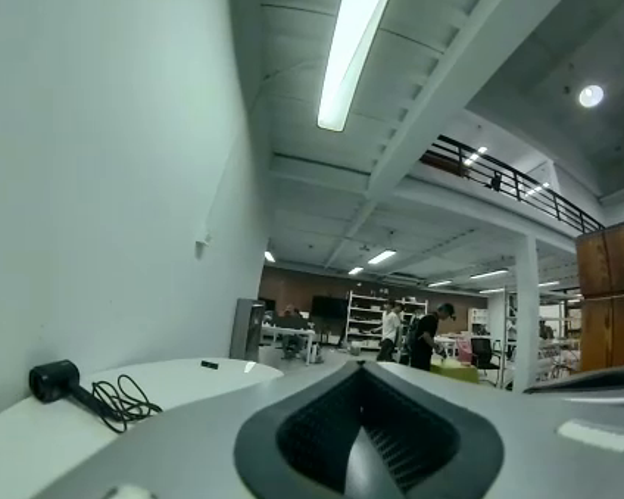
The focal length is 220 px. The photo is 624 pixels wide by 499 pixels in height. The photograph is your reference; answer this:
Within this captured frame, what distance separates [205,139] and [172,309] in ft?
2.643

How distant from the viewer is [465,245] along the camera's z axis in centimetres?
338.4

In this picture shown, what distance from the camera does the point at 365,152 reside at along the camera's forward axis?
6.777 ft

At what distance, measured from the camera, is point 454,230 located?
316.5 centimetres

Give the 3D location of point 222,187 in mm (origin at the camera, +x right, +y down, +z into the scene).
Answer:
(-555, -377, 1346)

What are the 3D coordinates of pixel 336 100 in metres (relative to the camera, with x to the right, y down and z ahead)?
(0.114, -0.886, 1.179)

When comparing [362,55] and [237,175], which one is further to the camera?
[237,175]

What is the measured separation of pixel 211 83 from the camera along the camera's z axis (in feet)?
2.836

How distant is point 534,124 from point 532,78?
1181mm

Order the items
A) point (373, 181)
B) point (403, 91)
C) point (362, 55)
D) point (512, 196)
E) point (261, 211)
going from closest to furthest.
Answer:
1. point (362, 55)
2. point (403, 91)
3. point (373, 181)
4. point (261, 211)
5. point (512, 196)

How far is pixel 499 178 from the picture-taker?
283.0 cm

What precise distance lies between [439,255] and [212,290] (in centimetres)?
396.4

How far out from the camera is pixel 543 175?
343.7 centimetres

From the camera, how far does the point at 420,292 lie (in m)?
5.179

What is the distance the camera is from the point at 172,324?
0.979 metres

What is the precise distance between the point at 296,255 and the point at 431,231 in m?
3.233

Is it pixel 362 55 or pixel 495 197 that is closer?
pixel 362 55

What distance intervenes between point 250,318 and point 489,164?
14.138 ft

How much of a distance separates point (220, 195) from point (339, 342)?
192.92 inches

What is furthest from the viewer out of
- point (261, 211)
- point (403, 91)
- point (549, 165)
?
point (549, 165)

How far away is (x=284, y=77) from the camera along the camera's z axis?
1431 mm

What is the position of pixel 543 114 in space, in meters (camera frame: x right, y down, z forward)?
(4.330, -2.758, 2.461)

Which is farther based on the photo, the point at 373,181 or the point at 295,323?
the point at 295,323
